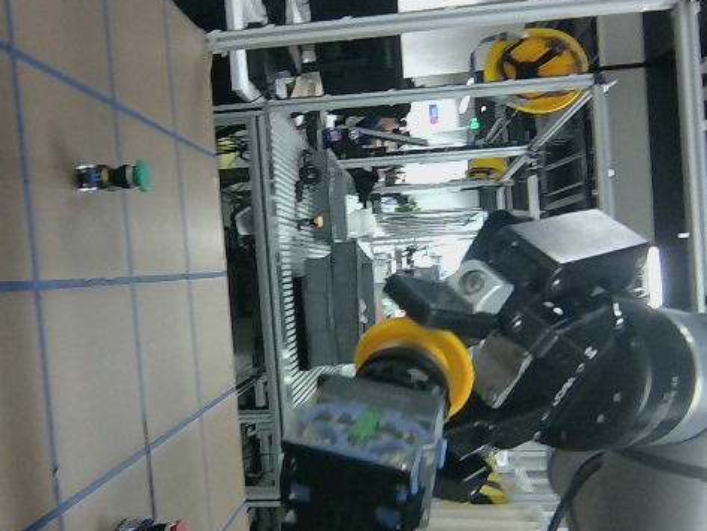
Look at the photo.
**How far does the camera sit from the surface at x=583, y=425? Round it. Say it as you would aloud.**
thirteen inches

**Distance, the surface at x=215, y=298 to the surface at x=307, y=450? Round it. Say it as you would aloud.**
forty-three inches

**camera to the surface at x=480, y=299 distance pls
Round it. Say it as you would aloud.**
eleven inches

